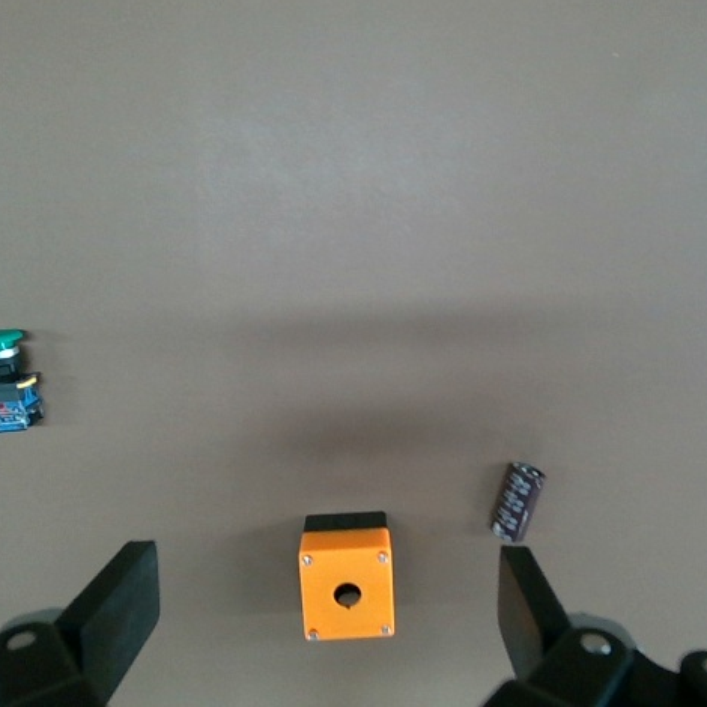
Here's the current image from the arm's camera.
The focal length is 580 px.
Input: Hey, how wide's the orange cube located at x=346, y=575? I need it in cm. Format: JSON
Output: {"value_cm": 7.3}
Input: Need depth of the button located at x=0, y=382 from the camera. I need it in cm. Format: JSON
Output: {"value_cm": 45.3}
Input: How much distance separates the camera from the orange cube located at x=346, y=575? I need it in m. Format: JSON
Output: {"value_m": 0.453}
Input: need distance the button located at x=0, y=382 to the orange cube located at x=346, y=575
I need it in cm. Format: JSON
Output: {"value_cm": 31.0}
